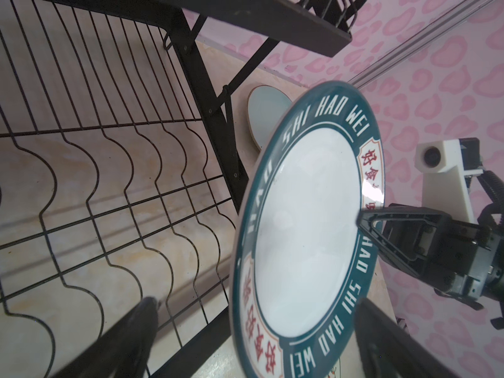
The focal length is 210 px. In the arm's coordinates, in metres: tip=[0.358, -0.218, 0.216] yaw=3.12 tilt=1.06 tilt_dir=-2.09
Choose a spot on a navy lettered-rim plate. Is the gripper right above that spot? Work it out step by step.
Navy lettered-rim plate: pixel (304, 257)
Spot straight below the gripper: (249, 307)
Offset right in the picture ≈ 0.071 m
Offset up in the picture ≈ 0.027 m
Picture right, in the arm's axes = (cos(yaw), sin(yaw)) = (cos(3.12), sin(3.12)) = (-1.000, 0.022)
Picture up, in the arm's axes = (-sin(yaw), cos(yaw)) = (-0.022, -1.000)
Move = offset right × picture right + offset up × picture up = 0.071 × (-1.000, 0.022) + 0.027 × (-0.022, -1.000) = (-0.072, -0.025) m
New position = tip + move = (0.358, -0.218) + (-0.072, -0.025) = (0.286, -0.243) m
Distance to move = √((-0.072)² + (-0.025)²) = 0.076 m
Lined up (within 0.02 m)? 0.076 ≥ 0.02, so no
